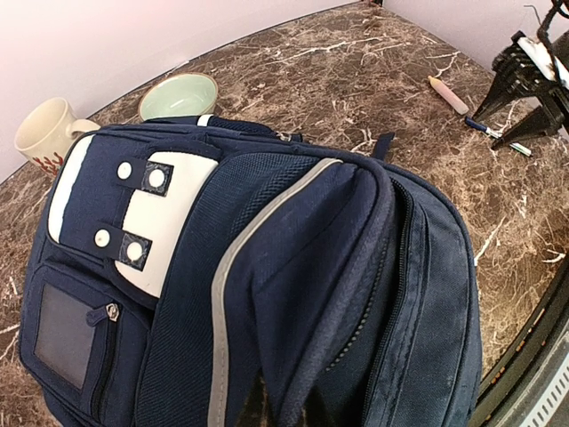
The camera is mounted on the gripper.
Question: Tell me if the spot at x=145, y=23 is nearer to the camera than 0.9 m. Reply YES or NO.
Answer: YES

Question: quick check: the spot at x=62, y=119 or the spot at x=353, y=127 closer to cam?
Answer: The spot at x=62, y=119 is the nearer one.

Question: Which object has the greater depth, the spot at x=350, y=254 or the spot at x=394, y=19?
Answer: The spot at x=394, y=19.

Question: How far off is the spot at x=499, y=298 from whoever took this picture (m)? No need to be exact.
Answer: It's about 0.30 m away.

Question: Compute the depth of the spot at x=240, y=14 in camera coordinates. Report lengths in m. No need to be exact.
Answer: About 0.55 m.

